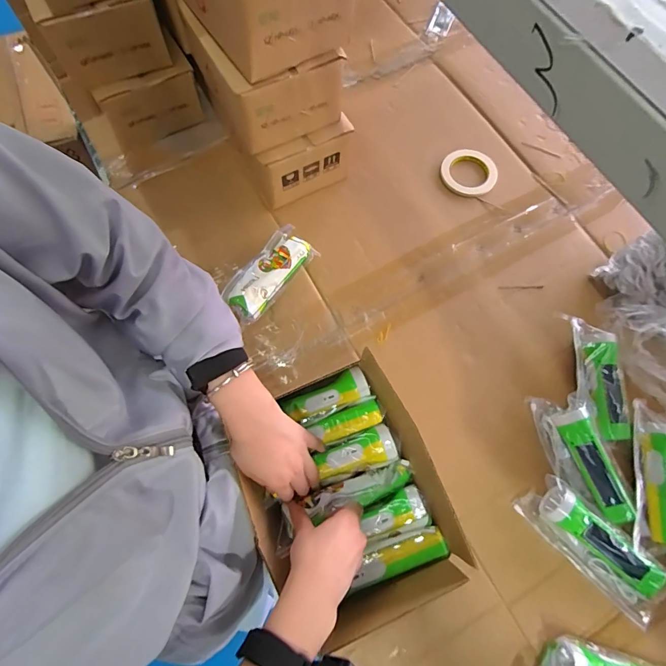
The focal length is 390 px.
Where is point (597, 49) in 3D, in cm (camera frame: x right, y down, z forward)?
(13.7, -14.7, 20.4)

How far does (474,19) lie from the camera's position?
25.7 cm

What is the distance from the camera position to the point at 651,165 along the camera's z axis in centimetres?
20.6

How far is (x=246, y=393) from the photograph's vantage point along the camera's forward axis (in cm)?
38.3

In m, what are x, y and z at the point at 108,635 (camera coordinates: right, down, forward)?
(-0.156, 0.210, 0.273)

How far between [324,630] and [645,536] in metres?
0.512

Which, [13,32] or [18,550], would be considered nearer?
[18,550]

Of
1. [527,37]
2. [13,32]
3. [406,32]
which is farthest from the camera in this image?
[13,32]

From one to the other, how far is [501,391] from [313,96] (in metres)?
0.557

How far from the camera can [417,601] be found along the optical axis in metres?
0.402

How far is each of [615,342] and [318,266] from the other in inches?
20.07

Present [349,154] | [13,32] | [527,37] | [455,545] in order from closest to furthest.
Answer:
[527,37] < [455,545] < [349,154] < [13,32]

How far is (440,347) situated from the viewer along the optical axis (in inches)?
26.17

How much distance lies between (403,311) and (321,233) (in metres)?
0.218

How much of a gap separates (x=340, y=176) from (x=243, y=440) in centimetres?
58.9

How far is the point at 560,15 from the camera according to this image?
213 mm

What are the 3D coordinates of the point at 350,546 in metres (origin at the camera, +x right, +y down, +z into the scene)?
(0.017, 0.216, 0.398)

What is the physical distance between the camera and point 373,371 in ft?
1.584

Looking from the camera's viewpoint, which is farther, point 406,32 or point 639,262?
point 406,32

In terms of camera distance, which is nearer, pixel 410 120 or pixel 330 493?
pixel 330 493

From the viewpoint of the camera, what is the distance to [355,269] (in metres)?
0.725

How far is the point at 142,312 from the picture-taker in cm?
35.3

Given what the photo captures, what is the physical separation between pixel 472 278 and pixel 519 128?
0.398 m
